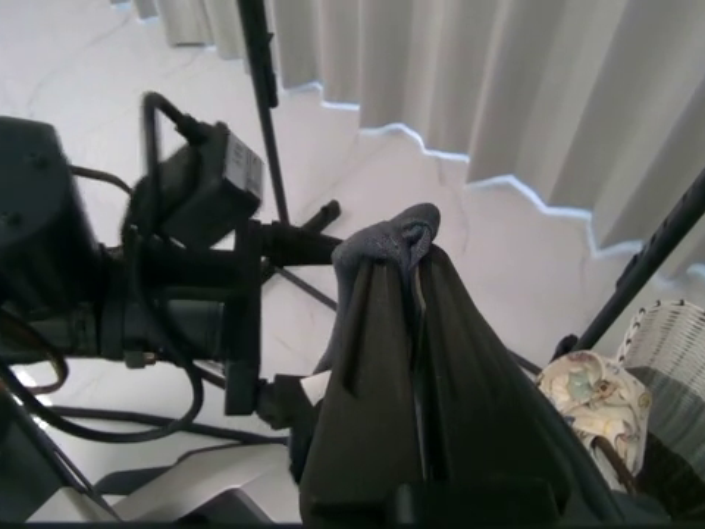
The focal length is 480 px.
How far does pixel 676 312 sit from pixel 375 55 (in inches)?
42.18

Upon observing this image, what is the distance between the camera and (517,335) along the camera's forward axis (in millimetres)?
1129

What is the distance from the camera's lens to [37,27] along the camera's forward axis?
193.5 centimetres

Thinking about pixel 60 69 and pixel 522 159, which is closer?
pixel 522 159

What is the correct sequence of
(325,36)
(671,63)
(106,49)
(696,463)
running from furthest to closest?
(106,49) → (325,36) → (671,63) → (696,463)

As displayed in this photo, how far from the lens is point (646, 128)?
3.456 feet

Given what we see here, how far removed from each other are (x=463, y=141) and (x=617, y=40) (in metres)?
0.530

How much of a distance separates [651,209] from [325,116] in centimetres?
102.6

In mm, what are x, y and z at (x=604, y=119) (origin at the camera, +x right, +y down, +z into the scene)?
(598, -346, 1109)

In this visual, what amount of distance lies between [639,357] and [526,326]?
41.9cm

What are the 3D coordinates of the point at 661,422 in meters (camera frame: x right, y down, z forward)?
(0.527, 0.270, 0.793)

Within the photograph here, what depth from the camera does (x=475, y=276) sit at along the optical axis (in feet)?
4.040

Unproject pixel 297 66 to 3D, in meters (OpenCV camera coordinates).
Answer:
(-0.197, -0.695, 1.654)

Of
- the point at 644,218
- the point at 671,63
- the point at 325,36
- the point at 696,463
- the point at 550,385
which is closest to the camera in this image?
the point at 550,385

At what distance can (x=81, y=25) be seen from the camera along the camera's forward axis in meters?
1.936

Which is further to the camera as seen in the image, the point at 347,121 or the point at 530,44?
the point at 347,121

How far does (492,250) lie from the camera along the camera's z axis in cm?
128.5

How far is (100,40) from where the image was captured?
73.96 inches

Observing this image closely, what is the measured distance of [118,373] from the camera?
1.072 m

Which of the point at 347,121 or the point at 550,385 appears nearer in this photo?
the point at 550,385

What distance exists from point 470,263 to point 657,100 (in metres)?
0.558

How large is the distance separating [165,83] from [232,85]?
0.248 m

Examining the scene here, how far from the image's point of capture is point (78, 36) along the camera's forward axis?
189.4 cm
